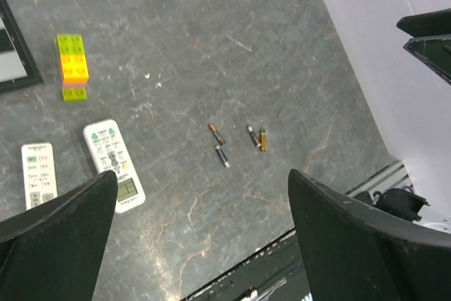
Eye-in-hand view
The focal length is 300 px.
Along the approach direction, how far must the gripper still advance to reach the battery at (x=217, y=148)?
24.1 cm
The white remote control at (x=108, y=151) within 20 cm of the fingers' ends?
Nope
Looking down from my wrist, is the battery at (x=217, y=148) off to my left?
Nope
